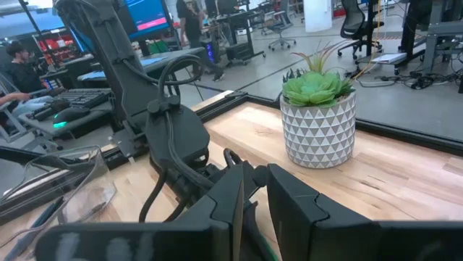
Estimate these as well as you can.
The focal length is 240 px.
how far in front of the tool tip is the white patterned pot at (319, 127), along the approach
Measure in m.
0.276 meters

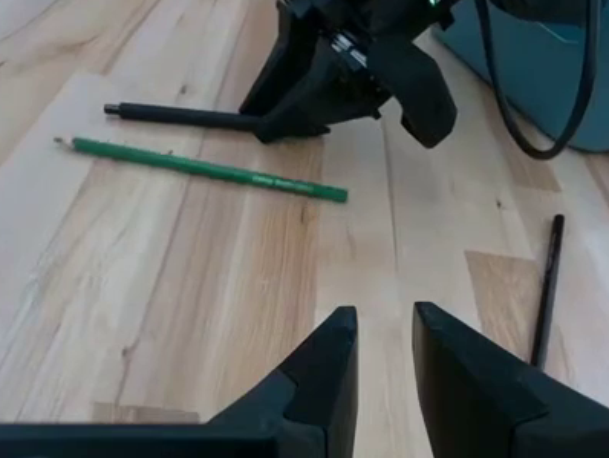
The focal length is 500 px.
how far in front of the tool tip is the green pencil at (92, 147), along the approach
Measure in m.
0.191 meters

